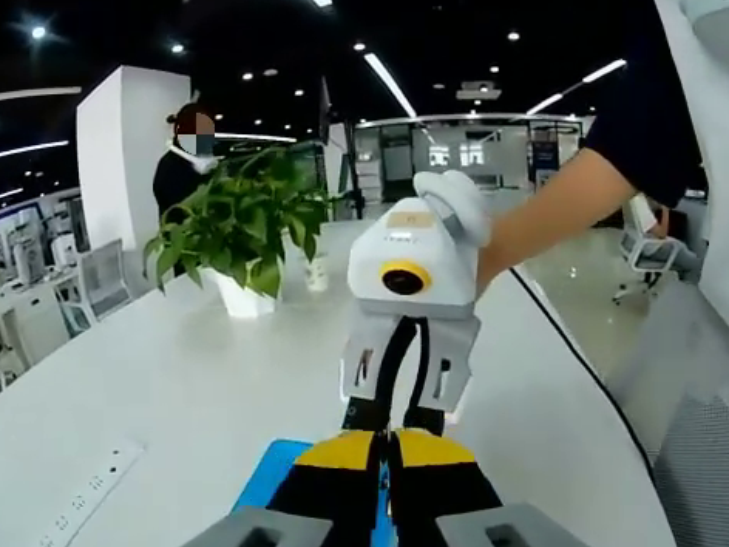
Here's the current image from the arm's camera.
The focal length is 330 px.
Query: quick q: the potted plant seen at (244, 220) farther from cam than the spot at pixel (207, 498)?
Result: yes
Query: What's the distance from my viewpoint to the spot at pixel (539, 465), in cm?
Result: The camera is 24.2 centimetres from the spot at pixel (539, 465).
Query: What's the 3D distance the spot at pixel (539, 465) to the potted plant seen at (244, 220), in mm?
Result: Estimated: 561 millimetres.
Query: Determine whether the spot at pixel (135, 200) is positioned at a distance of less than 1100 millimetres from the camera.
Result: no
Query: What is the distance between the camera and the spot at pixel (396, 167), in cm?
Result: That's 539.5 centimetres.
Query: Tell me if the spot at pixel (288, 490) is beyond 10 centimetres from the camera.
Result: no
